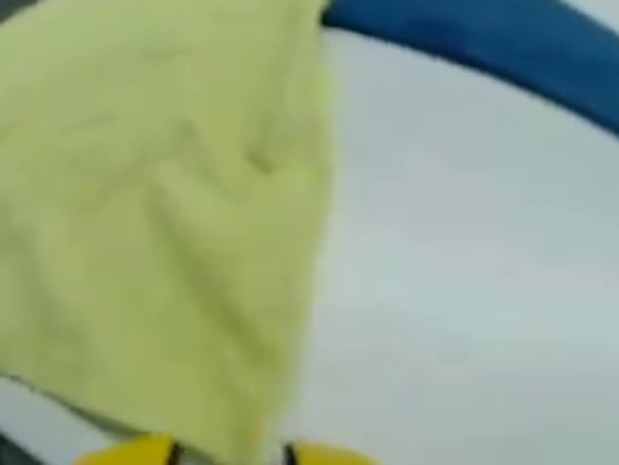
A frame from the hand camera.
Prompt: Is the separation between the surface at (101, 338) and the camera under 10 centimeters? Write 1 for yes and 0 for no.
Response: 0

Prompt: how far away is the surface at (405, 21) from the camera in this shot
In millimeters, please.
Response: 234 millimeters

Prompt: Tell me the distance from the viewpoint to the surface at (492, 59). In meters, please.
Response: 0.214 meters

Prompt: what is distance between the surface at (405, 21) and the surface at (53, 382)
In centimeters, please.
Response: 26.1 centimeters

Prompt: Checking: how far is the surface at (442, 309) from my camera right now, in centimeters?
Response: 15.4 centimeters

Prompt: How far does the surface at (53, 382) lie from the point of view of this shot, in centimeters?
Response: 14.9 centimeters

